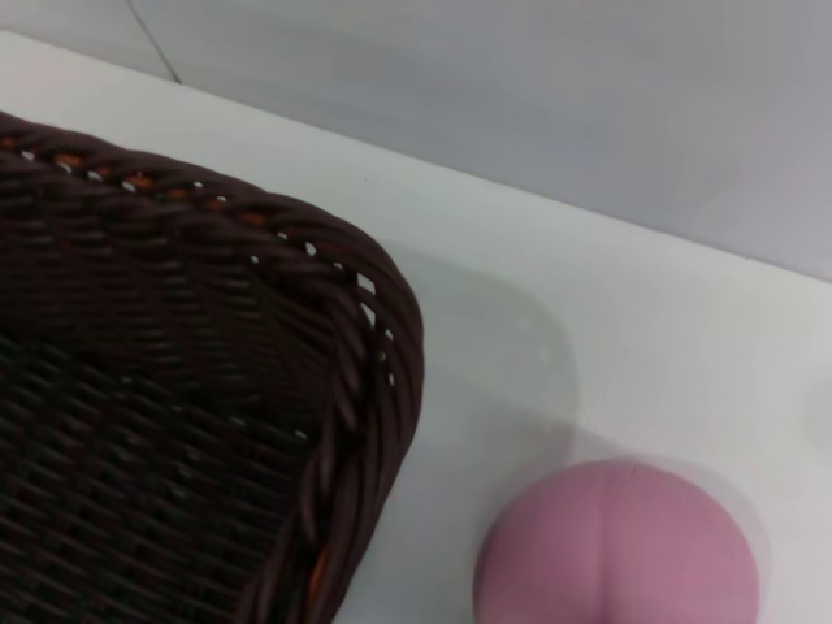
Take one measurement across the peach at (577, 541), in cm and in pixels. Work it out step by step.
Real size ≈ 7.1 cm
Opposite edges: (485, 541), (748, 541)
Size in the image = 748 - 485 = 263 px
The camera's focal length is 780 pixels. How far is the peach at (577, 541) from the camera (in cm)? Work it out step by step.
Distance = focal length × real size / size in the image = 780 × 7.1 / 263 = 21.1 cm
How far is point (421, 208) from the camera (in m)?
0.29
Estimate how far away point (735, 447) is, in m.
0.23
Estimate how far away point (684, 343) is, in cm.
24.7
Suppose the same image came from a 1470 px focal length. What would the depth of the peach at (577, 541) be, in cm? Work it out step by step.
Distance = focal length × real size / size in the image = 1470 × 7.1 / 263 = 39.7 cm
